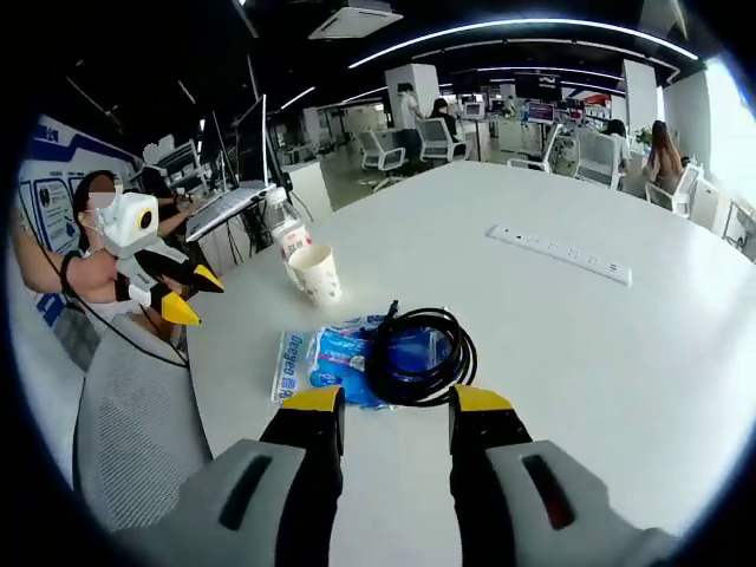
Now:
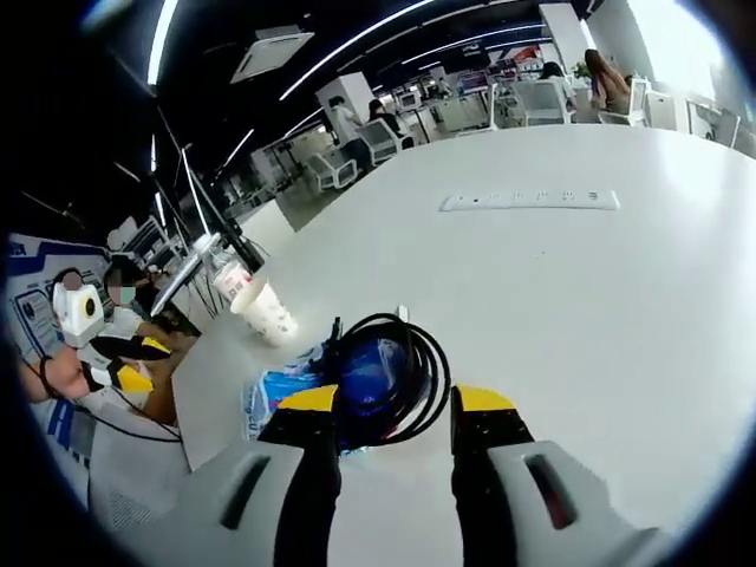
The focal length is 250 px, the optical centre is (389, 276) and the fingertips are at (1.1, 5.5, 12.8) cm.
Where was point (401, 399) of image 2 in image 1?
[439, 376]
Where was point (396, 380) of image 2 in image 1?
[440, 362]
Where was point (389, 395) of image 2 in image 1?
[431, 371]
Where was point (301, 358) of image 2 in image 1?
[347, 323]
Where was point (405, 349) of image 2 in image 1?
[453, 340]
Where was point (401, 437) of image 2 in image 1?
[430, 403]
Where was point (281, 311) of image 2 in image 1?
[335, 278]
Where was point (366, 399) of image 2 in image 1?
[409, 369]
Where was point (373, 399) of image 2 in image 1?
[416, 371]
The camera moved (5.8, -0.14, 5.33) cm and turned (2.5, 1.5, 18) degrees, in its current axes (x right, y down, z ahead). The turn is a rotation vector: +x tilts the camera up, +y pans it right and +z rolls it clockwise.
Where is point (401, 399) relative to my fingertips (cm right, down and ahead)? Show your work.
Match in image 1: (439, 376)
Lens distortion: too large to triangulate
Depth ~ 14.6 cm
Right of the camera ~ 0.8 cm
Down from the camera ~ 7.9 cm
From the fingertips = (right, down, depth) - fingertips = (0.8, 7.9, 14.6) - (1.1, 5.5, 12.8) = (-0.3, 2.4, 1.8) cm
Between the fingers? no
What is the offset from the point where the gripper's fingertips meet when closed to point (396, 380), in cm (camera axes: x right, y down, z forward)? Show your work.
Match in image 1: (440, 362)
Lens distortion: too large to triangulate
Depth ~ 15.7 cm
Right of the camera ~ 0.5 cm
Down from the camera ~ 7.0 cm
From the fingertips = (right, down, depth) - fingertips = (0.5, 7.0, 15.7) - (1.1, 5.5, 12.8) = (-0.6, 1.5, 2.9) cm
Between the fingers? no
